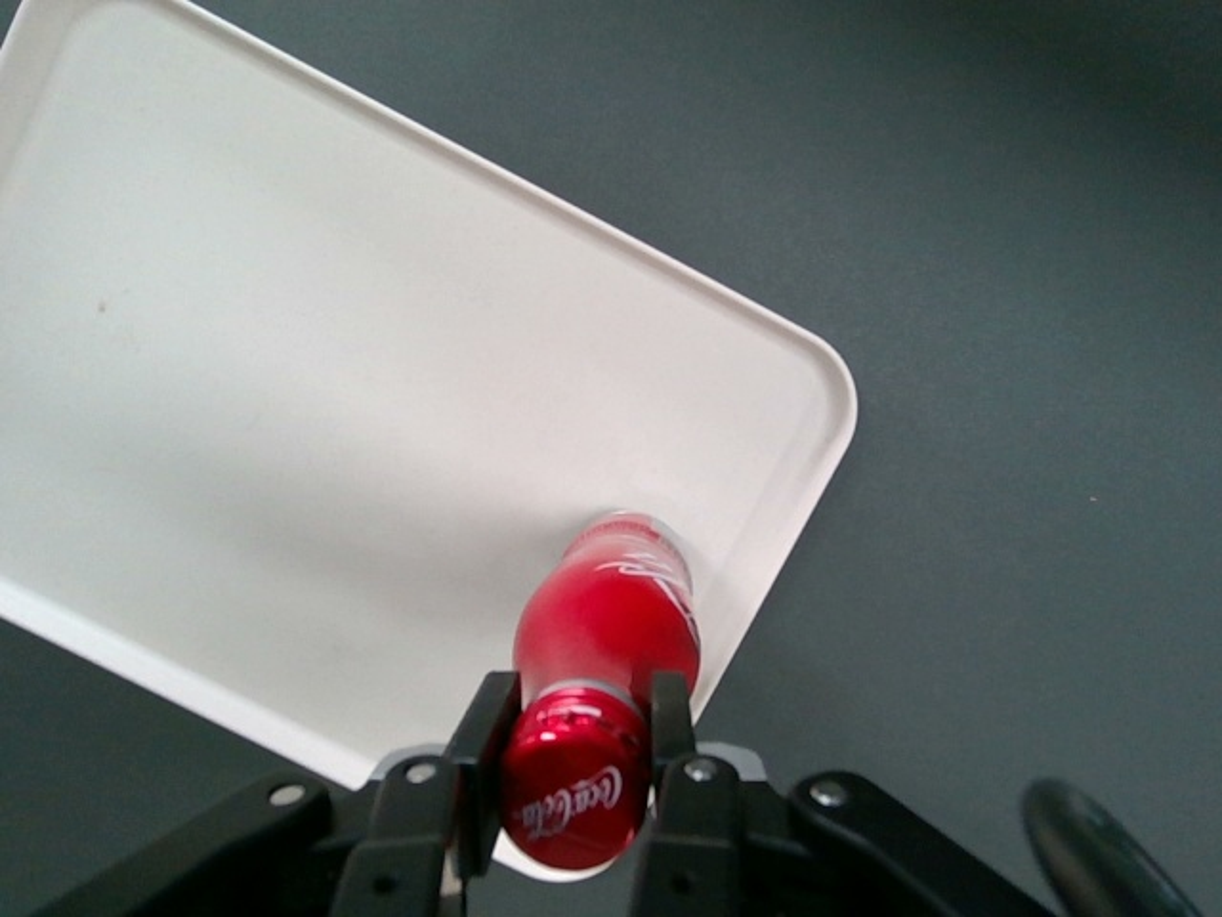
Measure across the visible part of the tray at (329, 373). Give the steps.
Physical size ≈ 26.5 cm
Opposite edges: (181, 704), (471, 155)
Size in the image = √((471 − 181)² + (704 − 155)²) = 621 px
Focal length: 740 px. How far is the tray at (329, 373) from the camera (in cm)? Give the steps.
Distance from the camera = focal length × physical size ÷ size in the image = 740 × 26.5 ÷ 621 = 31.6 cm
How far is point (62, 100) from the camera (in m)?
0.296
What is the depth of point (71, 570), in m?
0.310
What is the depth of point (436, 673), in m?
0.317
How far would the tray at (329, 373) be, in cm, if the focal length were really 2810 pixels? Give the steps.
Distance from the camera = focal length × physical size ÷ size in the image = 2810 × 26.5 ÷ 621 = 119.9 cm
